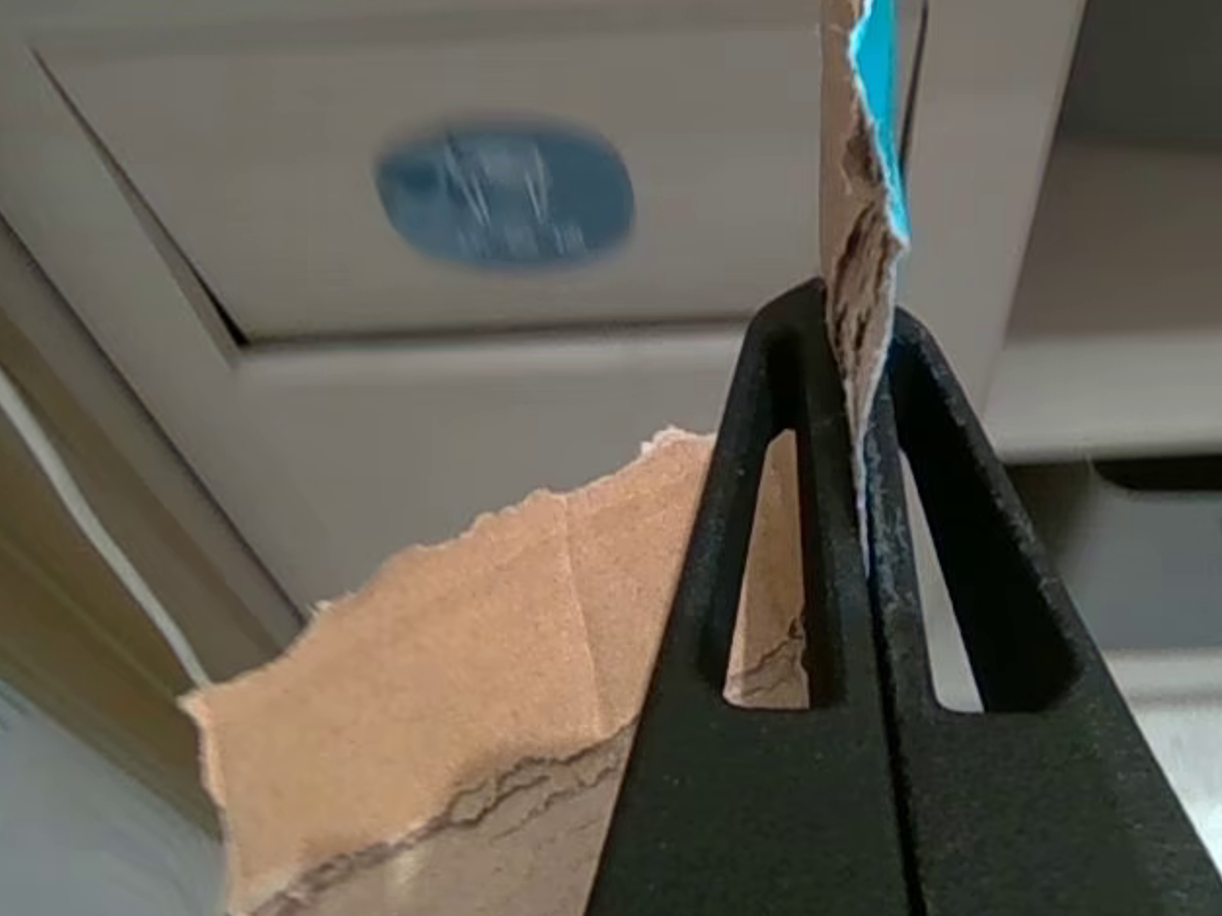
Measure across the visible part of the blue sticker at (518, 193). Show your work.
Physical size ≈ 9.9 cm
Opposite edges: (379, 193), (632, 193)
Size in the image = 632 - 379 = 253 px
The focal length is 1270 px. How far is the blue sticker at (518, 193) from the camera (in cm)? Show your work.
Depth = focal length * physical size / size in the image = 1270 * 9.9 / 253 = 49.7 cm
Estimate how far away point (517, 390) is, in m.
0.607
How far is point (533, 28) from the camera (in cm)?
42.3
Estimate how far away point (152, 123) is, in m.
0.450
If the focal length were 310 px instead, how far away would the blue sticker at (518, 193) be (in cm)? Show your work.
Depth = focal length * physical size / size in the image = 310 * 9.9 / 253 = 12.1 cm
